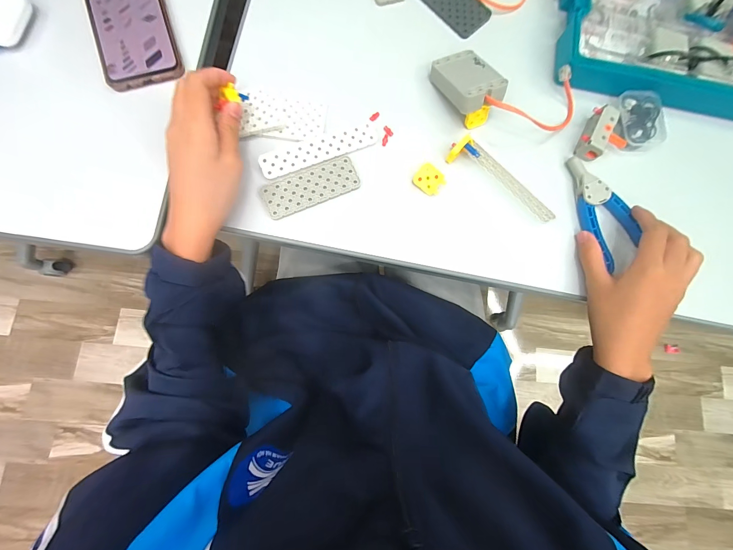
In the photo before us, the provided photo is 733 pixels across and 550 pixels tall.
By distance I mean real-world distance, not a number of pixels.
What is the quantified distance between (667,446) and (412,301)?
105.0 centimetres

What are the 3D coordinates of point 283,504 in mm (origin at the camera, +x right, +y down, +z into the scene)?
(-52, 143, 199)

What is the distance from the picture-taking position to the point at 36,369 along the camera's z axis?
0.846 m

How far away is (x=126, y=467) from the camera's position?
0.252 meters

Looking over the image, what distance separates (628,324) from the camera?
0.294 m

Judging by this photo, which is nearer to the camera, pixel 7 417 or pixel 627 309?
pixel 627 309

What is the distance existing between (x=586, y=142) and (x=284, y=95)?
32.7cm

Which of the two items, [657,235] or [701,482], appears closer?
[657,235]

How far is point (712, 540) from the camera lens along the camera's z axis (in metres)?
0.866

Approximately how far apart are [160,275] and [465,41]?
410 mm

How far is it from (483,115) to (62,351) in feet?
3.736

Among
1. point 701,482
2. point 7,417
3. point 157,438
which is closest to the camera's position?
point 157,438

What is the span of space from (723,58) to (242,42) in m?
0.517

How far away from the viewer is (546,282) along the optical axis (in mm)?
348

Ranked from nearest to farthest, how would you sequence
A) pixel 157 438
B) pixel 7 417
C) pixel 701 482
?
pixel 157 438 < pixel 7 417 < pixel 701 482

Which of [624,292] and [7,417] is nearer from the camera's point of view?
[624,292]

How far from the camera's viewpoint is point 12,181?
369 millimetres

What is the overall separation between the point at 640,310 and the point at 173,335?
1.378ft

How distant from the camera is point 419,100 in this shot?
0.352 m

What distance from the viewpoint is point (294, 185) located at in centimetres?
32.7

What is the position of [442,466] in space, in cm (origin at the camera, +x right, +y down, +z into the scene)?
(6.0, 15.0, 24.9)

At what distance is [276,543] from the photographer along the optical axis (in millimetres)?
178

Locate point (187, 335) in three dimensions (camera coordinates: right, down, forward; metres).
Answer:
(-0.161, 0.054, 0.286)
